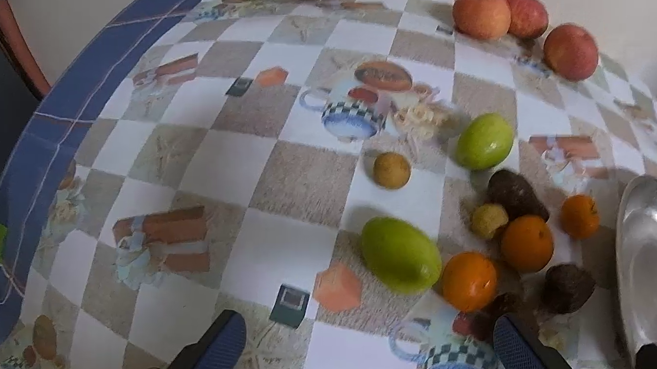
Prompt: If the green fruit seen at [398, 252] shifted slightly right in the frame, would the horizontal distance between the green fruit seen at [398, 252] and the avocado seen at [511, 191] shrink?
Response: yes

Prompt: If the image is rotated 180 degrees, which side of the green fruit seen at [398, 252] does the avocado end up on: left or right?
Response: left

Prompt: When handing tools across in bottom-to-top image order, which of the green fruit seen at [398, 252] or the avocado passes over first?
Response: the green fruit

